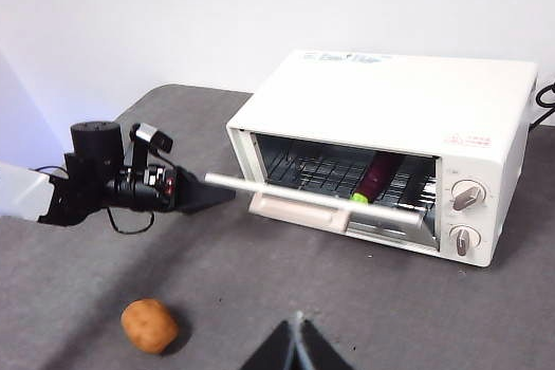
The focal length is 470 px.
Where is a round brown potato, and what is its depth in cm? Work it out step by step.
Position in the image: (148, 325)
Edge pixels: (130, 305), (167, 345)
Apparent size = √((167 − 130)² + (345 − 305)²) = 54 px
Actual size ≈ 7.7 cm
Distance = focal length × actual size / apparent size = 470 × 7.7 / 54 = 67.0 cm
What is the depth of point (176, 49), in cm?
112.4
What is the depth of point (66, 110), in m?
1.53
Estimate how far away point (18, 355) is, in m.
0.70
